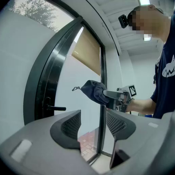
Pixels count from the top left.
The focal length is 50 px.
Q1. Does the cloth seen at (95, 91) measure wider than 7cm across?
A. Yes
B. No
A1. A.

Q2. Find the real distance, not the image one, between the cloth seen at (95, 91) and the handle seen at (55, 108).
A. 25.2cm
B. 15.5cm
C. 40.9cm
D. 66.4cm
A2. A.

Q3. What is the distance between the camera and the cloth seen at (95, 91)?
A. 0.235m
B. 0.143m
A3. A.

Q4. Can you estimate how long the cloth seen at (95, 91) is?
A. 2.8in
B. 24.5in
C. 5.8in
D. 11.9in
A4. C.

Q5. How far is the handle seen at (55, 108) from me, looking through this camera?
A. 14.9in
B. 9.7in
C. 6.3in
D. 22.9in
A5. B.

